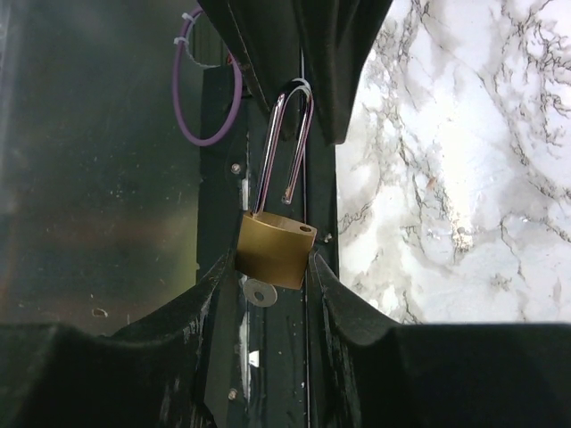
Q: How far away from the viewer does the surface at x=55, y=37 sit?
[A] 38.6 in
[B] 21.3 in
A: B
Q: How far away from the viewer does the surface at x=108, y=234 sit?
[A] 5.9 in
[B] 17.4 in
[C] 10.2 in
A: B
Q: How far away from the viewer does the surface at x=372, y=98 sit?
[A] 4.2 in
[B] 2.3 in
[C] 7.8 in
[D] 14.4 in
A: D
Q: How far away from the viewer does the surface at x=246, y=390 sit?
[A] 14.0 in
[B] 54.4 in
[C] 7.1 in
[D] 27.6 in
A: A
Q: How far away from the viewer does the surface at x=279, y=349 sit?
[A] 5.5 in
[B] 13.9 in
[C] 8.8 in
[D] 22.1 in
A: B
Q: How far away from the viewer does the surface at x=431, y=98 sit?
[A] 13.6 in
[B] 25.3 in
[C] 4.0 in
[D] 7.4 in
A: A
